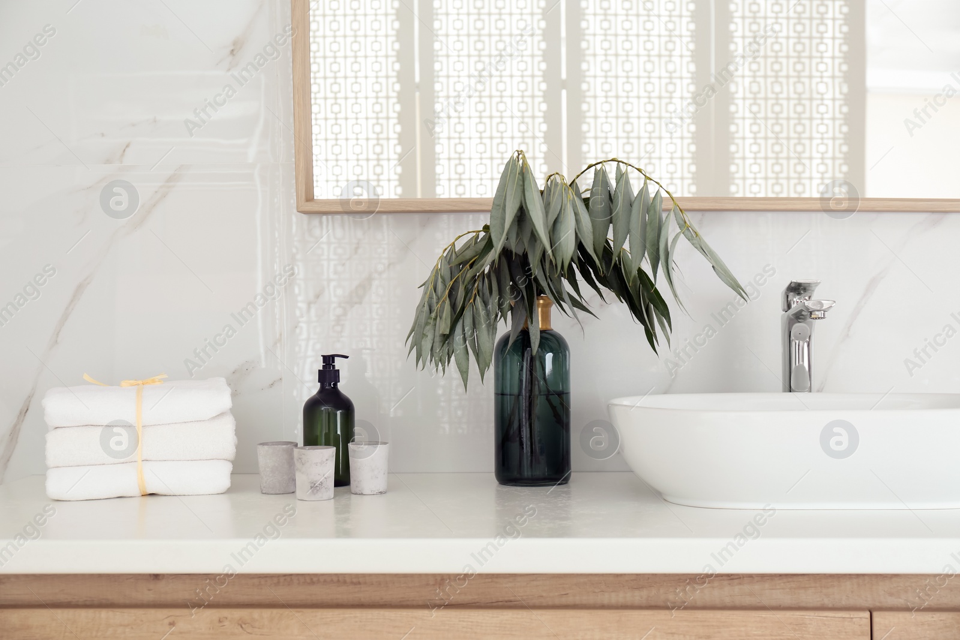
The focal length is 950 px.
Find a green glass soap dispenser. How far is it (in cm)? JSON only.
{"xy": [330, 418], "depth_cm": 136.2}
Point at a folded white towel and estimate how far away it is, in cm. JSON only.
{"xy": [153, 442], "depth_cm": 130.7}
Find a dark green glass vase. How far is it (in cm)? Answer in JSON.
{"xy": [532, 407], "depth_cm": 135.7}
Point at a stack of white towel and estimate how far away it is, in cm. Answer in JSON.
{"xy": [164, 449], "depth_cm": 131.0}
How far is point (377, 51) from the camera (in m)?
1.528
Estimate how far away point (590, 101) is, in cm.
153.1
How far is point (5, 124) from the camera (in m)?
1.541
